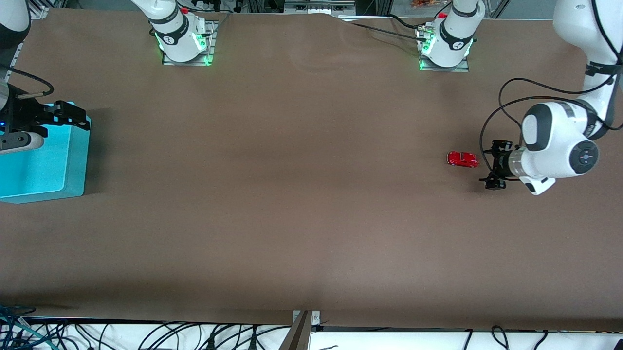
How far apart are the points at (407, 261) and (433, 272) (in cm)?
8.6
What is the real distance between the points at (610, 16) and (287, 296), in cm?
99.8
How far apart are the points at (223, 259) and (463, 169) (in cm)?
86.6
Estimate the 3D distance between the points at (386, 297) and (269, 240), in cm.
40.7
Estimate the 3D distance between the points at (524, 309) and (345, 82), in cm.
95.9
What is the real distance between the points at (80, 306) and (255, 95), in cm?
89.4
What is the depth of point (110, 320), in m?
0.96
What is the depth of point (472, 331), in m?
0.95
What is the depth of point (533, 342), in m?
0.95
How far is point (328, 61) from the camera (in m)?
1.24
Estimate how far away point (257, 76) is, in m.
1.23
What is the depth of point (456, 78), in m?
1.22
